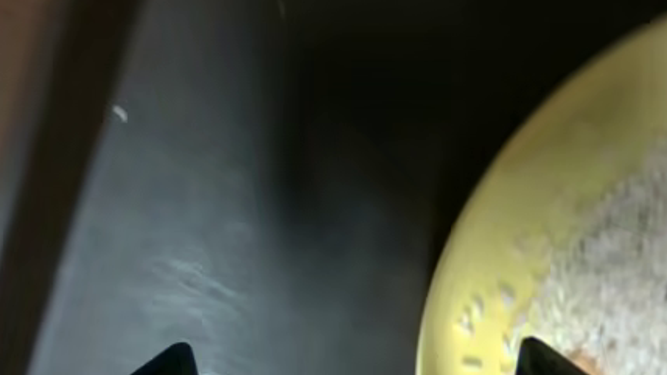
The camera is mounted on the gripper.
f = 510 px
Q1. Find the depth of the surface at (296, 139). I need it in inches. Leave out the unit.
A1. 5.3

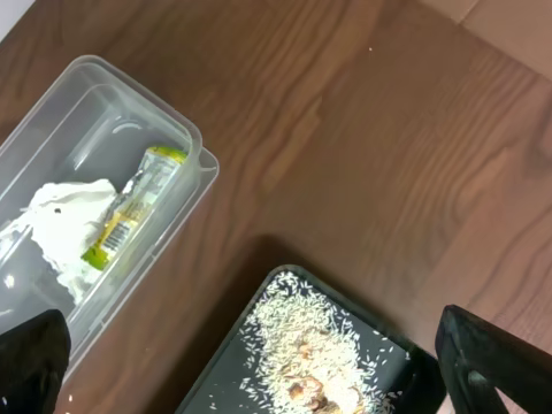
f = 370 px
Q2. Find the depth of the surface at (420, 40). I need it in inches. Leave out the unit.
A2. 16.7

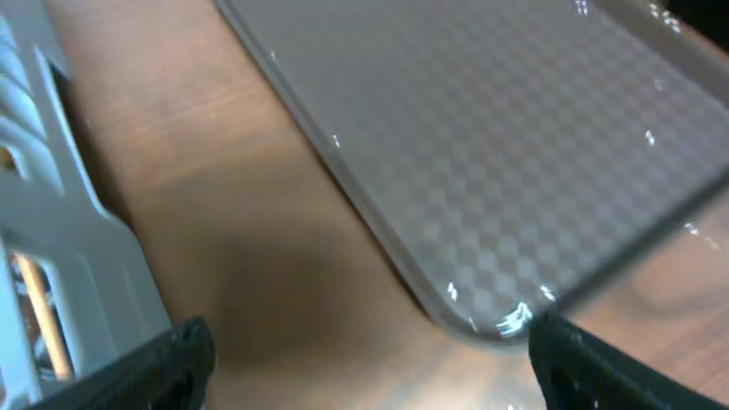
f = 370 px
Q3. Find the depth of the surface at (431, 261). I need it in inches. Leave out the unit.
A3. 9.1

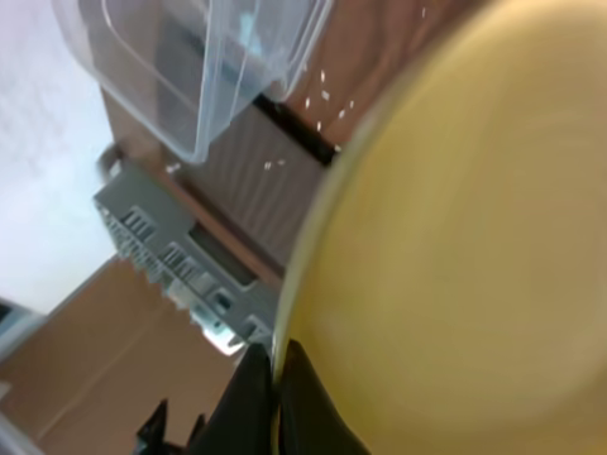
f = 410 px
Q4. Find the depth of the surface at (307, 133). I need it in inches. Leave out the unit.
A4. 13.7

